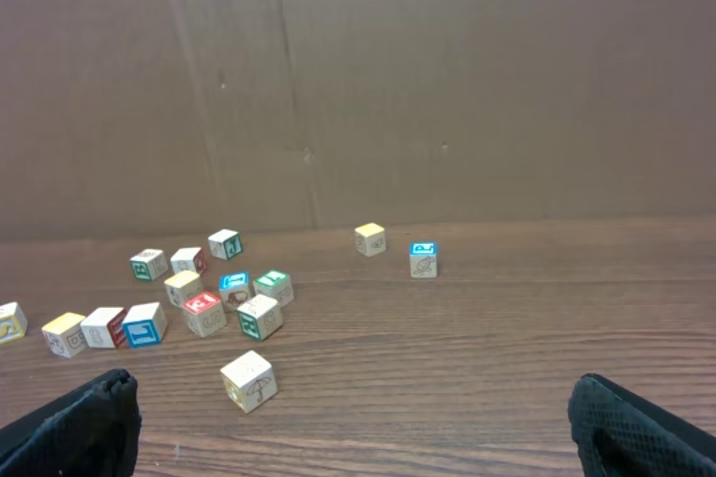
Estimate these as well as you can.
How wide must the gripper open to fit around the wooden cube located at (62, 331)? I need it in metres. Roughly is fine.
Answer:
0.03 metres
